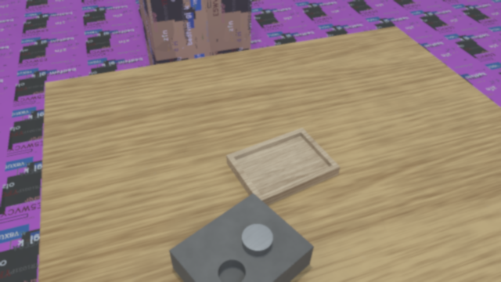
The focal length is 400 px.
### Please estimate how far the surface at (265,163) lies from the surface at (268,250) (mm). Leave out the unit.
183

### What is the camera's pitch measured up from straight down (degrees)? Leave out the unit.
47

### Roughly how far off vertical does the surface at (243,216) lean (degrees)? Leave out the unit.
90

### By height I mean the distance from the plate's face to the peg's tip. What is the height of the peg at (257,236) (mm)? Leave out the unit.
13

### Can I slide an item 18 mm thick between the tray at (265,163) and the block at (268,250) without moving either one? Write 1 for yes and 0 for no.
0

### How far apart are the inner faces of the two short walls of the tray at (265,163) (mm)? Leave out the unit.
128

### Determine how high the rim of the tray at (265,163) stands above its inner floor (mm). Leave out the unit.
9

